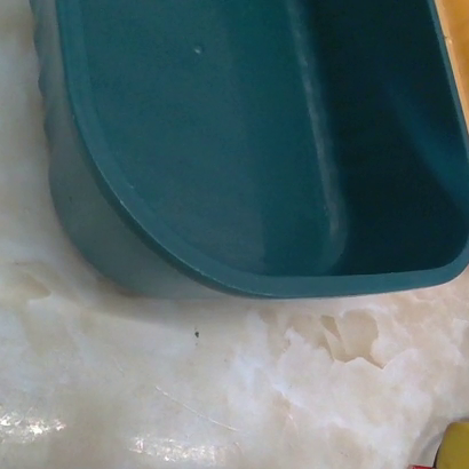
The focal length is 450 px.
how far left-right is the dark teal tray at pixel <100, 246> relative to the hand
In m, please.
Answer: It's 0.033 meters left.
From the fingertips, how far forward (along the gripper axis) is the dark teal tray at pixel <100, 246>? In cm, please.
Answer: Roughly 4.8 centimeters ahead of the tips.
